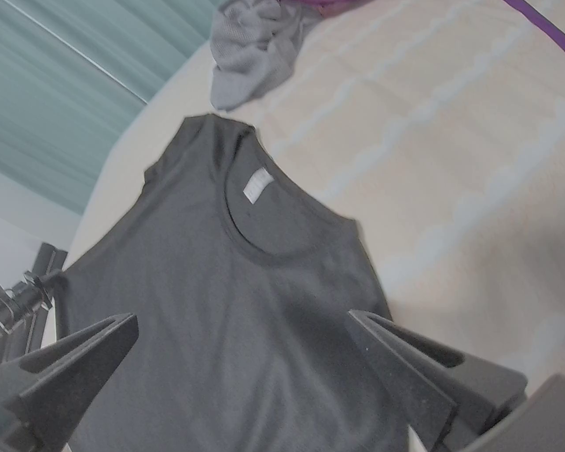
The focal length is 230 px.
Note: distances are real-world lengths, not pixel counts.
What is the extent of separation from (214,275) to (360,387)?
0.141m

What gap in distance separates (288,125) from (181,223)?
0.562ft

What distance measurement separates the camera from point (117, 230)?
383mm

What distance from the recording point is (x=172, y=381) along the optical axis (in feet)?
0.556

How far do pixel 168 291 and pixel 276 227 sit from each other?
0.143 meters

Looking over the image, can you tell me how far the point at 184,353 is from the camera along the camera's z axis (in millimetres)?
177

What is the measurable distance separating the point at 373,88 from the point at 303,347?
0.697 feet

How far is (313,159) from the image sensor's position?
193mm

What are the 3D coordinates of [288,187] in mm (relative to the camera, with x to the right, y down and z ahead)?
(5, -32, 191)

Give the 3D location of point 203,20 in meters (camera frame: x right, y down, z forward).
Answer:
(-0.418, -1.221, 0.978)

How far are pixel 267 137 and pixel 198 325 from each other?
0.659ft

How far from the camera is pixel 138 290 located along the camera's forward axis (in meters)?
0.258

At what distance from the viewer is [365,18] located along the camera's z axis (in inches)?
9.07

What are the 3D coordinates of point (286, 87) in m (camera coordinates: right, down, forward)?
(0.010, -0.174, 0.261)

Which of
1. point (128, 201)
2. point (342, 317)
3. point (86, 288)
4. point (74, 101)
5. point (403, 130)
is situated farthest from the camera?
point (74, 101)

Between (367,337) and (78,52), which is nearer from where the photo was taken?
(367,337)

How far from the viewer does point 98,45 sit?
0.848 metres

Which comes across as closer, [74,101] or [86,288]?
[86,288]

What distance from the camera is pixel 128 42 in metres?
0.914

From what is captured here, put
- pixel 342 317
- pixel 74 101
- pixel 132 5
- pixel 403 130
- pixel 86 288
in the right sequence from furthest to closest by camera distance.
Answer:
pixel 74 101, pixel 132 5, pixel 86 288, pixel 403 130, pixel 342 317

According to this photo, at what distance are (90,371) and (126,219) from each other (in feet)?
1.331

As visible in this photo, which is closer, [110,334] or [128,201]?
[110,334]

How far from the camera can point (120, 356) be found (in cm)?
7.1
